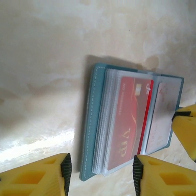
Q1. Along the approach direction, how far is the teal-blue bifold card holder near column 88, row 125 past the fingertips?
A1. 4 centimetres

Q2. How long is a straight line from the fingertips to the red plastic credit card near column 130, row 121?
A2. 7 centimetres

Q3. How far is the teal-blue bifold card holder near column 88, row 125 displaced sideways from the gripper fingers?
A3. left 1 centimetre

